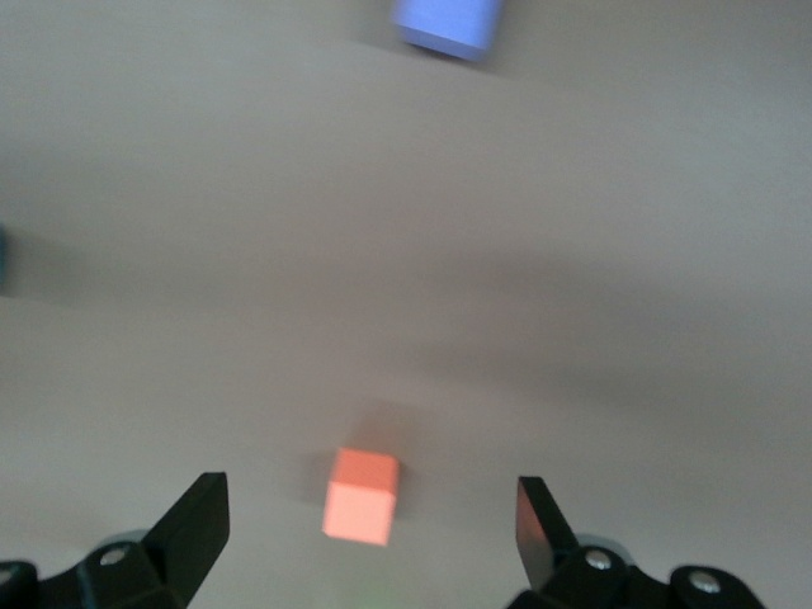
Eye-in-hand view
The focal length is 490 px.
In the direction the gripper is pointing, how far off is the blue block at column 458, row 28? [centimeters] 20.7 cm
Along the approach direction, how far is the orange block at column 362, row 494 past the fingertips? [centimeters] 29.7 cm
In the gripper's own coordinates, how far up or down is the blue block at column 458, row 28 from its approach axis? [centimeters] Up: 23.3 cm
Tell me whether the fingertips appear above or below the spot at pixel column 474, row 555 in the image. Above
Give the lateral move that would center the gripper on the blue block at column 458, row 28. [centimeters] Right: 4.7 cm
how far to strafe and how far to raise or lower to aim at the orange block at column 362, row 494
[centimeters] Left: 3.2 cm, then down: 15.8 cm
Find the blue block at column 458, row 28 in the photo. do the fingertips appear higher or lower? Lower
